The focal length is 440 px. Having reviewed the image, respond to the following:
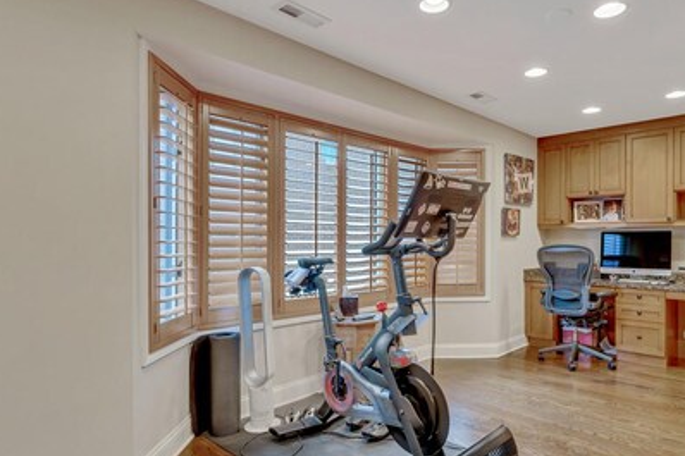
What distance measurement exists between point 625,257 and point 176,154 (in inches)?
186

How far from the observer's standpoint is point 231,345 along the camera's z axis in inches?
115

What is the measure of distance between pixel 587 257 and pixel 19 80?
4387 mm

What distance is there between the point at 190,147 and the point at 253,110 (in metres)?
0.62

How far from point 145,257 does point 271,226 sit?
3.95 feet

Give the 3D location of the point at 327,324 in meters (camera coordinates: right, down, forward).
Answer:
(-0.09, 0.65, 2.97)

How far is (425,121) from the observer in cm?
397

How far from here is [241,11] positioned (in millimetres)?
2625

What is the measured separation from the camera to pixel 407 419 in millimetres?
2146

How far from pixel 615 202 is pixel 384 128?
294 cm

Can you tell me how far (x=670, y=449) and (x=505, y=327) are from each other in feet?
7.66

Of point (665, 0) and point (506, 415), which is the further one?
point (506, 415)

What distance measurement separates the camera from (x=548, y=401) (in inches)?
131

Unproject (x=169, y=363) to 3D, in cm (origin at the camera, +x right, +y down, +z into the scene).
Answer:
(-100, 80, 264)

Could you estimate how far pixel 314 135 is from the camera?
375 centimetres

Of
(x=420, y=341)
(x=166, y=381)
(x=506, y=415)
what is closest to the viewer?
(x=166, y=381)

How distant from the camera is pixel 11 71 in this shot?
198 centimetres

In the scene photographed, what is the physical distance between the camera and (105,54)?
87.2 inches

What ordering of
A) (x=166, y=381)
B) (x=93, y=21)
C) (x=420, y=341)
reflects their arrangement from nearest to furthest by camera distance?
(x=93, y=21), (x=166, y=381), (x=420, y=341)

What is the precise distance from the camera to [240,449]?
8.79 ft

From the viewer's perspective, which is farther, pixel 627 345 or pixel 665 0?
pixel 627 345

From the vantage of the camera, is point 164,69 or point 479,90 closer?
point 164,69

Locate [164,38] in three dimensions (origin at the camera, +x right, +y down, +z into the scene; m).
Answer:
(-0.90, -0.97, 2.41)
